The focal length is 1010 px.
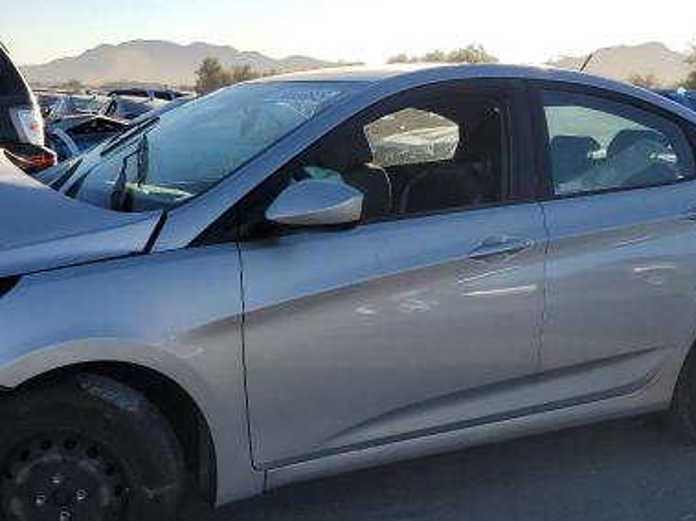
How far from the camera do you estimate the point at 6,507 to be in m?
3.16

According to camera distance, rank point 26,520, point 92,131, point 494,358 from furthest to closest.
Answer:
point 92,131
point 494,358
point 26,520

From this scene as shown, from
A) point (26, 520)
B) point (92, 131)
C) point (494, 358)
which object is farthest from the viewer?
point (92, 131)

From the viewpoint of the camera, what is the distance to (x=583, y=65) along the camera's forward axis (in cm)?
681

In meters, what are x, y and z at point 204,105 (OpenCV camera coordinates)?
(-0.64, -0.69, 4.53)

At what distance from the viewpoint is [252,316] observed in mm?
3383

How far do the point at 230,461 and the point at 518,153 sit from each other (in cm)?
172

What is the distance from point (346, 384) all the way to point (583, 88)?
1.78m

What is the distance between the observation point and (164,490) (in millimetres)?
3252

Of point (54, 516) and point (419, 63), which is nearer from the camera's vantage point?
point (54, 516)

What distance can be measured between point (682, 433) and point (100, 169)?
9.64 feet

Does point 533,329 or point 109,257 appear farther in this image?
point 533,329

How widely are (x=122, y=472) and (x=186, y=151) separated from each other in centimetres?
141

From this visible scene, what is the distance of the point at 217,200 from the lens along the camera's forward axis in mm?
3472

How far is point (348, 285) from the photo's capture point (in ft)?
11.7

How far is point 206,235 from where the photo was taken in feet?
11.2

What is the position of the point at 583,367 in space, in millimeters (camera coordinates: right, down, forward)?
(973, 448, 4241)

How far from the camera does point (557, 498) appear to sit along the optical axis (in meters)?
4.29

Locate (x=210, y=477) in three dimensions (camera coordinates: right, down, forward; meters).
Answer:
(-0.48, 0.75, 3.46)

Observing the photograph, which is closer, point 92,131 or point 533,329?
point 533,329

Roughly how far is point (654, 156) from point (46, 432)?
291cm

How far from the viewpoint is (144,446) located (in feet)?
10.5

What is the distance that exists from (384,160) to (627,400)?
4.91 ft
